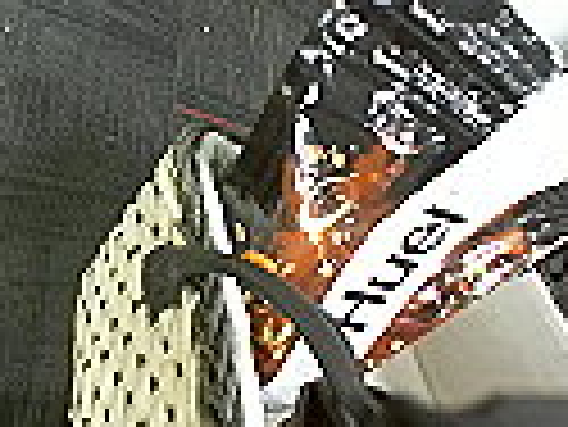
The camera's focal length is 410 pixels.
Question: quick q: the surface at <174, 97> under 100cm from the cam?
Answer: Yes

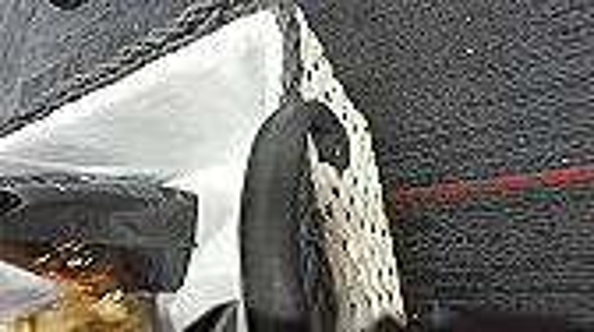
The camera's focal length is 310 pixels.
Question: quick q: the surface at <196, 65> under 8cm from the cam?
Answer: No

